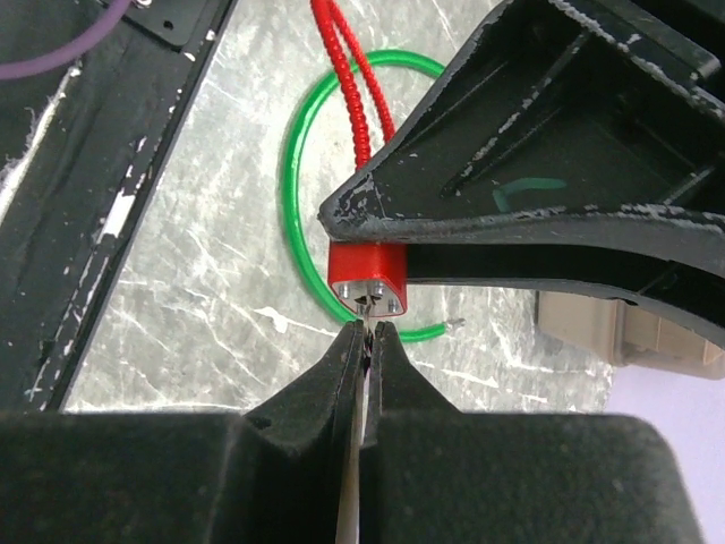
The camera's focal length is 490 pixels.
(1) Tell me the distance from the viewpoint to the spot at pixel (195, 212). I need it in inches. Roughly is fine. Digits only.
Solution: 14
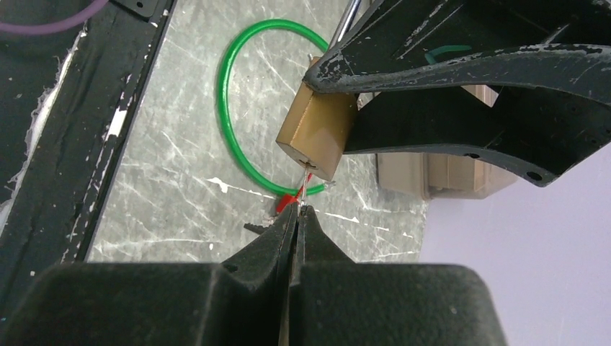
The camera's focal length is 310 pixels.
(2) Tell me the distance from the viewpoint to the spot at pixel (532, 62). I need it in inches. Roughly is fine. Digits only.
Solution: 4
